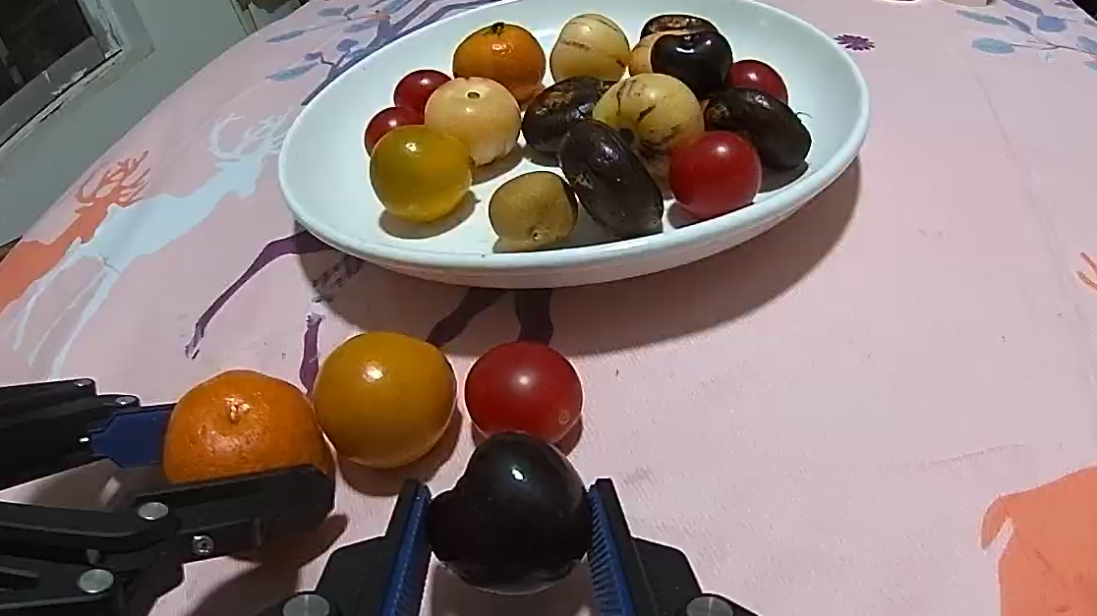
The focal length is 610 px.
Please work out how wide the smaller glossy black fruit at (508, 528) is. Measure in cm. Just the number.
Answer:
2.7
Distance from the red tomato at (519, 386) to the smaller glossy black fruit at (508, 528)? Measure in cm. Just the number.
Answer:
4.8
